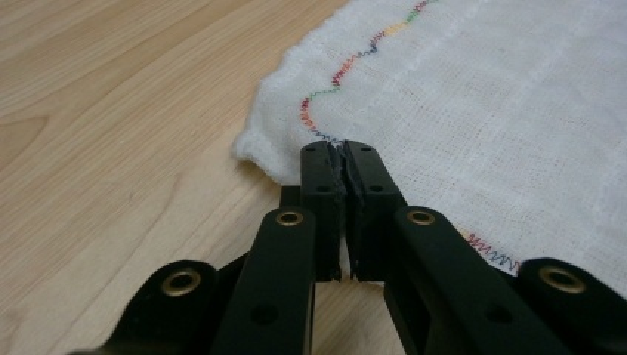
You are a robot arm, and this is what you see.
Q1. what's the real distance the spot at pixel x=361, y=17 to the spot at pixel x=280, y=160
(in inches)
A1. around 4.1 inches

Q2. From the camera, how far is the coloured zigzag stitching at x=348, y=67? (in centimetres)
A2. around 14.7 centimetres

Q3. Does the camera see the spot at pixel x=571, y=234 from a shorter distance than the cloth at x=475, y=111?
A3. yes

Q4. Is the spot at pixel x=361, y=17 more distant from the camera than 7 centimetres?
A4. yes

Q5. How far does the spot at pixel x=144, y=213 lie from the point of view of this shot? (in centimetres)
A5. around 11.7 centimetres

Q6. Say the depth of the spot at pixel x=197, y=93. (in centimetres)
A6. around 14.3 centimetres

